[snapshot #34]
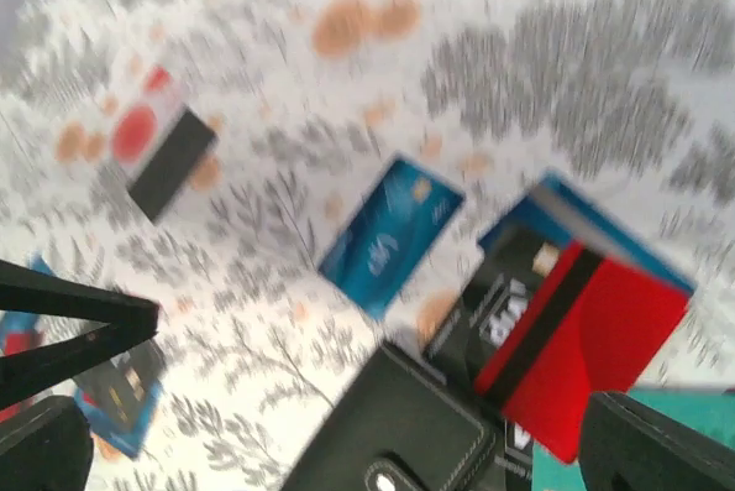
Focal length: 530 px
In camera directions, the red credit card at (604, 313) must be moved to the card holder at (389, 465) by 9.6 centimeters to the left, 7.2 centimeters down and 0.8 centimeters forward.
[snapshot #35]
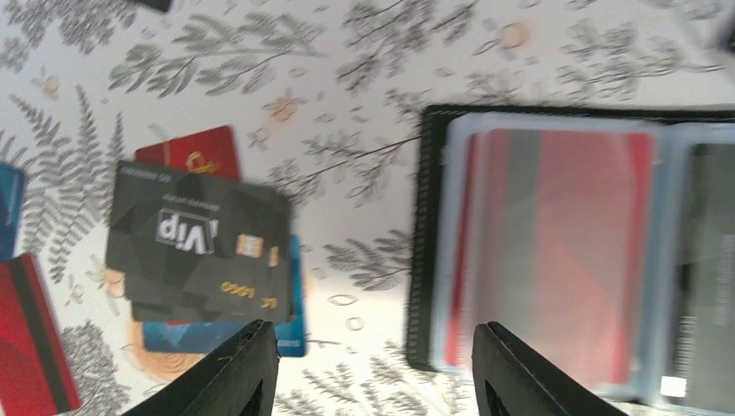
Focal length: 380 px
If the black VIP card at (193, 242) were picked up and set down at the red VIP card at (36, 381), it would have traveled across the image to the left.
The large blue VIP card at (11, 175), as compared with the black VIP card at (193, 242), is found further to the left in the image.
